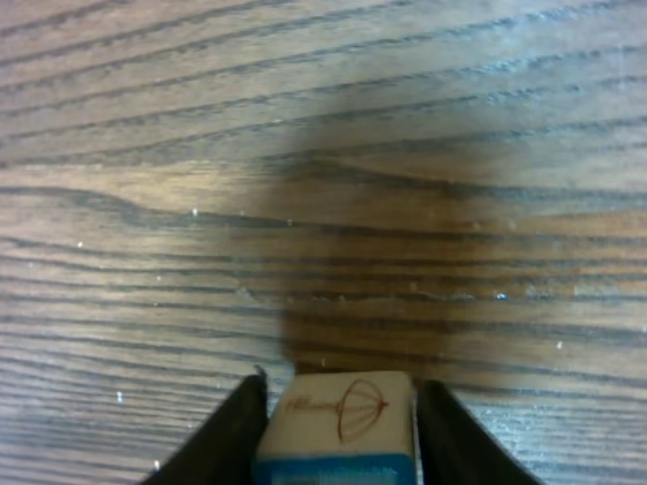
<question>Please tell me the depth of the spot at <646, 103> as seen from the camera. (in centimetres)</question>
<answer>about 8.3 centimetres</answer>
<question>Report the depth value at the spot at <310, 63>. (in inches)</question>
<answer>about 3.8 inches</answer>
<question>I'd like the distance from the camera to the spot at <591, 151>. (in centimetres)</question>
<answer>about 8.7 centimetres</answer>
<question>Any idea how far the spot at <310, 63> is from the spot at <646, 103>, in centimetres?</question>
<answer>about 7.0 centimetres</answer>
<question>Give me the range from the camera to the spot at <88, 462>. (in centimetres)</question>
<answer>about 13.3 centimetres</answer>
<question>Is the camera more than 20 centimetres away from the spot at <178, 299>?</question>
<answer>no</answer>
